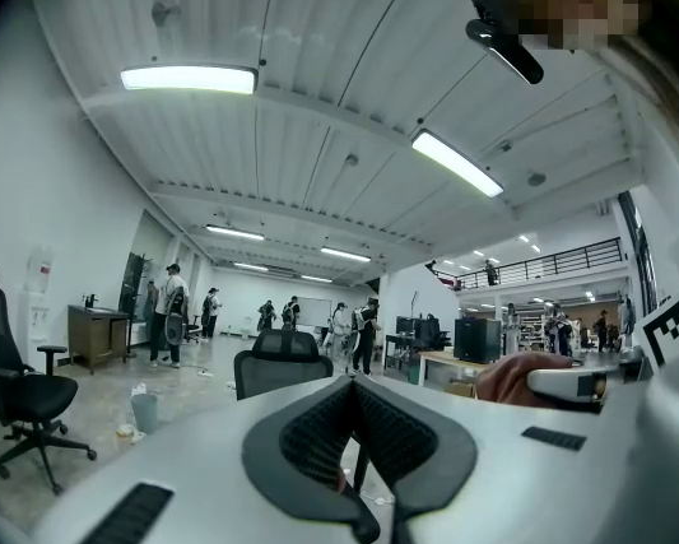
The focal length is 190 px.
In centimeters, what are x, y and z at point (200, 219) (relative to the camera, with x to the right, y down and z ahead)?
(-325.7, -124.9, 395.5)

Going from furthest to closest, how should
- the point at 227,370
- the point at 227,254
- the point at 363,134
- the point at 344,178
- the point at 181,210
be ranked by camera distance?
the point at 227,254 → the point at 181,210 → the point at 227,370 → the point at 344,178 → the point at 363,134

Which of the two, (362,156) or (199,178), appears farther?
(199,178)

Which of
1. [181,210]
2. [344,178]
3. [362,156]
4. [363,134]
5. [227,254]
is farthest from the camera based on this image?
[227,254]

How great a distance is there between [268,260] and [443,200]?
4693mm

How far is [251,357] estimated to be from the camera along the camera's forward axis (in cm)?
94.9

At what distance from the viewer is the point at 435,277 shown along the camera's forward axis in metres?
5.26

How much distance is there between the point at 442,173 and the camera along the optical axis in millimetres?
2074

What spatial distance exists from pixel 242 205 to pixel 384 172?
229.6cm

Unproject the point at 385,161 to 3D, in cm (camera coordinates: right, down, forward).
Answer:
(52.7, -132.0, 207.6)

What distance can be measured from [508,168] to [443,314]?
431.1 cm

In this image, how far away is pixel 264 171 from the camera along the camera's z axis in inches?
96.24

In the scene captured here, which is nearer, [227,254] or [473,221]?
[473,221]

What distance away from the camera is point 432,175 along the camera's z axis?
84.35 inches

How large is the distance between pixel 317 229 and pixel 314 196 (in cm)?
118.9

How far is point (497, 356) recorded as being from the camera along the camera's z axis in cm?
174.5

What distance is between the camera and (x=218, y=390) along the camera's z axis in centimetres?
211.0

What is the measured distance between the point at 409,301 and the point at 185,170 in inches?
217.04

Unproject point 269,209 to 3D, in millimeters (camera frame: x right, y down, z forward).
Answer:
(-1193, -1067, 3132)

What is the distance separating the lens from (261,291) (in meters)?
5.44

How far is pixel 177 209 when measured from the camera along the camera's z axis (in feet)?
11.39

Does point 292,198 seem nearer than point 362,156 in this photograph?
No

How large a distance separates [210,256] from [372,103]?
5792mm
